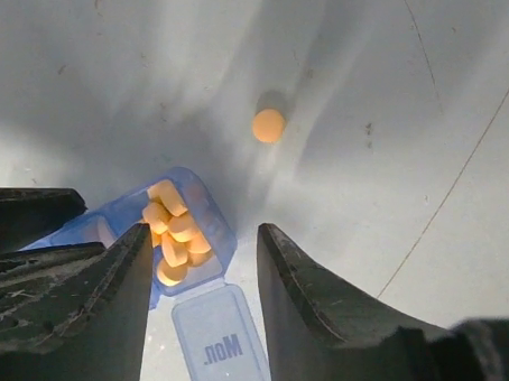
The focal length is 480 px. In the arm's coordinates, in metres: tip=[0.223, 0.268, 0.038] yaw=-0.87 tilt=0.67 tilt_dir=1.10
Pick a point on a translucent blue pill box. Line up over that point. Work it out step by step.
Translucent blue pill box: pixel (206, 338)
Spot straight below the gripper: (208, 228)
Gap right in the image ≈ -0.007 m
Gap up in the image ≈ -0.055 m
Image right, in the arm's axes = (cos(yaw), sin(yaw)) = (cos(-0.87), sin(-0.87)) = (0.645, -0.764)
Image up, in the arm's axes = (-sin(yaw), cos(yaw)) = (0.764, 0.645)
Move = gap right × image right + gap up × image up = -0.007 × (0.645, -0.764) + (-0.055) × (0.764, 0.645) = (-0.047, -0.030) m
Goal = tip + move = (0.223, 0.268) + (-0.047, -0.030) = (0.176, 0.238) m
Distance to move = √((-0.047)² + (-0.030)²) = 0.056 m
Lined up before moving (within 0.02 m)? 0.056 ≥ 0.02, so no
